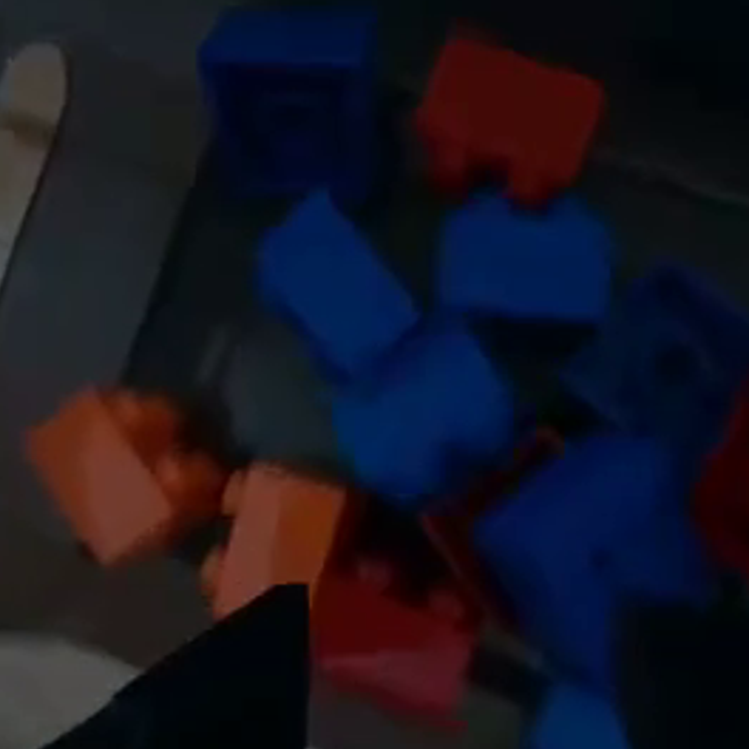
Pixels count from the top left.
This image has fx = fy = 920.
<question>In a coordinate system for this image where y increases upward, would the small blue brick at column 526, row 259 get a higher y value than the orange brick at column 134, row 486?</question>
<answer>yes</answer>
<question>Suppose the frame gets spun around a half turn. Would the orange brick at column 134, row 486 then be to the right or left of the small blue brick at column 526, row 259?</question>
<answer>right</answer>
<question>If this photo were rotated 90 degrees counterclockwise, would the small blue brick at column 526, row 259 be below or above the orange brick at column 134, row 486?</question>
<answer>above</answer>
